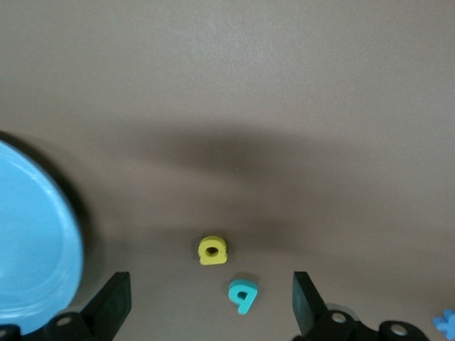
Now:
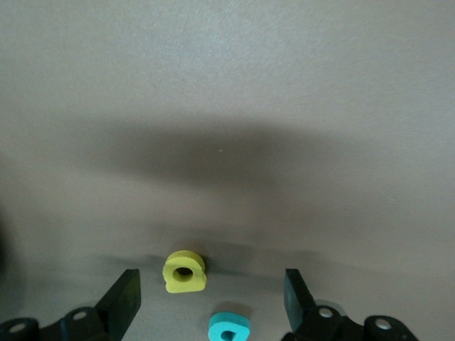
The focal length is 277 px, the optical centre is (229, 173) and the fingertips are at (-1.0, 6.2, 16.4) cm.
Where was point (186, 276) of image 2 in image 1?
[214, 253]
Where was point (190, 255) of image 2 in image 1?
[216, 238]
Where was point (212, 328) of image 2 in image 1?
[231, 290]
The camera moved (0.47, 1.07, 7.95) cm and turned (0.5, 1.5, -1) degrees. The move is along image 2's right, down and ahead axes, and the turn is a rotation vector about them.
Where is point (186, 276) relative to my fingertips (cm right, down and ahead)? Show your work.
Match in image 1: (214, 253)
Lens distortion: small
Without the rotation = (214, 253) rotated by (-0.5, -1.5, 1) degrees = (205, 255)
Disparity in y = 255 - 276 = -21 px
Pixels from centre = 255 - 173 = 82 px
Depth = (focal length · move down - pixels from centre · move ahead) / disparity = (277 · 1.07 - 82 · 7.95) / (-21) = (296.39 - 651.9) / (-21) = -355.51 / (-21) = 16.9 cm
Right of the camera = (x - centre x) · depth / focal length = (186 - 229) · 16.9 / 277 = -2.6 cm
Down from the camera = (y - centre y) · depth / focal length = (276 - 173) · 16.9 / 277 = 6.3 cm
Offset = (right, down, depth) - fingertips = (-2.6, 6.3, 16.9) - (-1.0, 6.2, 16.4) = (-1.6, 0.1, 0.5) cm
Between the fingers? maybe
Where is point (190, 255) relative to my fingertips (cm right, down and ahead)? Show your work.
Match in image 1: (216, 238)
Lens distortion: small
Without the rotation = (216, 238) rotated by (-0.5, -1.5, 1) degrees = (208, 240)
Disparity in x = 208 - 190 = 18 px
Pixels from centre = 208 - 229 = -21 px
Depth = (focal length · move right - pixels from centre · move ahead) / disparity = (277 · 0.47 - (-21) · 7.95) / 18 = (130.19 - (-166.95)) / 18 = 297.14 / 18 = 16.5 cm
Right of the camera = (x - centre x) · depth / focal length = (190 - 229) · 16.5 / 277 = -2.3 cm
Down from the camera = (y - centre y) · depth / focal length = (255 - 173) · 16.5 / 277 = 4.9 cm
Offset = (right, down, depth) - fingertips = (-2.3, 4.9, 16.5) - (-1.0, 6.2, 16.4) = (-1.3, -1.3, 0.1) cm
Between the fingers? maybe
